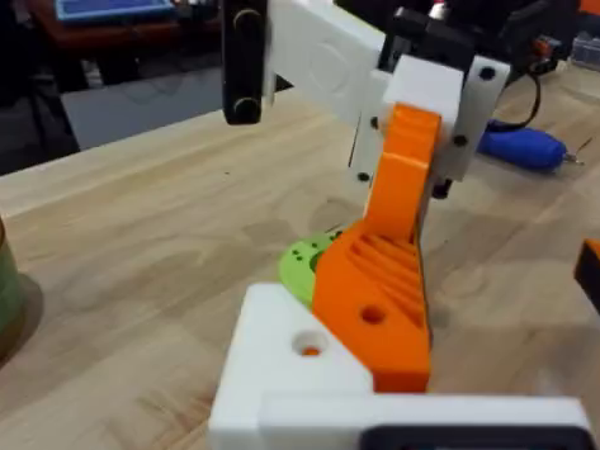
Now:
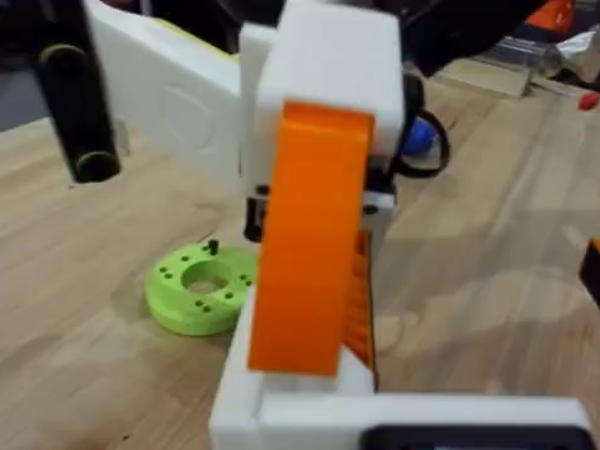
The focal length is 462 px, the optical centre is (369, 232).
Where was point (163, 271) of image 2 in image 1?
[295, 254]
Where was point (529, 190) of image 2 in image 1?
out of view
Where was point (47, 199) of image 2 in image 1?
[208, 181]
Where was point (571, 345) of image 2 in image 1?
out of view
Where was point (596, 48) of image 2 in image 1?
out of view
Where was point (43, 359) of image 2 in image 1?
[195, 313]
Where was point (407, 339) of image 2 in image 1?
[516, 351]
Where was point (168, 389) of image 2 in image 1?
hidden
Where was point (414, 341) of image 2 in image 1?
[522, 355]
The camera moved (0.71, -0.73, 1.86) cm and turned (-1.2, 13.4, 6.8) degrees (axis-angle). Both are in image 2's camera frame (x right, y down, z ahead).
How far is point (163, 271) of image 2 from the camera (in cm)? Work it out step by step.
Same point in image 1: (295, 254)
Lens distortion: small
Without the rotation = (295, 254) rotated by (1.2, -13.4, -6.8) degrees = (181, 261)
Disparity in x = 181 - 163 = 18 px
Pixels from centre = 181 - 369 = -188 px
Depth = (focal length * move right - pixels from centre * move ahead) / disparity = (462 * 0.71 - (-188) * 1.86) / 18 = (328.02 - (-349.68)) / 18 = 677.7 / 18 = 37.7 cm
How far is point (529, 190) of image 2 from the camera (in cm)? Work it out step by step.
Same point in image 1: out of view, so can't triangulate
Depth: about 56.4 cm
